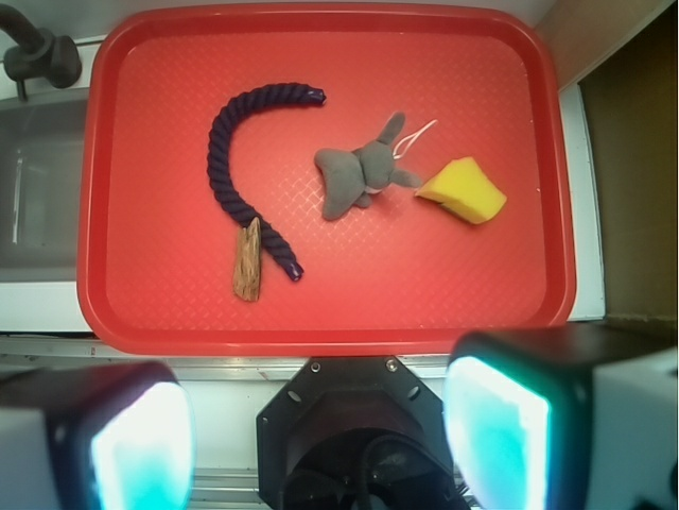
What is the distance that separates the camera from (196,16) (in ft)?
0.99

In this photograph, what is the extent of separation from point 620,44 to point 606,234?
0.16 meters

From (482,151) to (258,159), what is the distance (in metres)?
0.20

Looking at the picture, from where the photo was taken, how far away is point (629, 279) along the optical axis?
0.919 ft

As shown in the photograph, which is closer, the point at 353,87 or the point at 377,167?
the point at 377,167

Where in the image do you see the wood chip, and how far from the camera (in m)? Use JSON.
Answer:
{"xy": [247, 261], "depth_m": 0.271}

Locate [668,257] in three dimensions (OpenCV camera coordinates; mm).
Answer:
(268, -2, 243)

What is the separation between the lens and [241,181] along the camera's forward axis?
0.974 feet

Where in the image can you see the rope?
[219, 160]

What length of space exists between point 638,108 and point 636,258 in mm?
125

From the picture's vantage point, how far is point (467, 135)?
307mm

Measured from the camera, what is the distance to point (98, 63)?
29.4 centimetres

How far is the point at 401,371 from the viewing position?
0.28m

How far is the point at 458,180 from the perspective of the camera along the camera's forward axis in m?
0.26

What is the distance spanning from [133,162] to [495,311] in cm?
33.8

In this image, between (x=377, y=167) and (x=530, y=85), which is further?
(x=530, y=85)

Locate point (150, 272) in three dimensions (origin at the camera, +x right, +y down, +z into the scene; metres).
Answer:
(-0.144, 0.010, 0.289)

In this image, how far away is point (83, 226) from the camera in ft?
0.92
